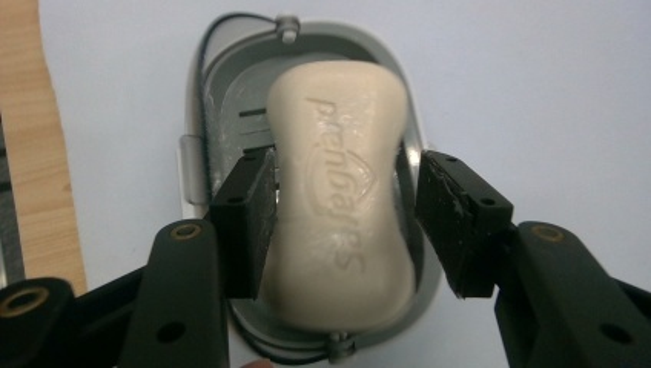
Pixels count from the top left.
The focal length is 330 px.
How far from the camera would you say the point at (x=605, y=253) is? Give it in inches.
7 inches
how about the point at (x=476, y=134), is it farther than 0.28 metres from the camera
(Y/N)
N
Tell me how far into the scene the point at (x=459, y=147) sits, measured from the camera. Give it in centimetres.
17 centimetres
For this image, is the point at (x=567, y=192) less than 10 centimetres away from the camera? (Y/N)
N
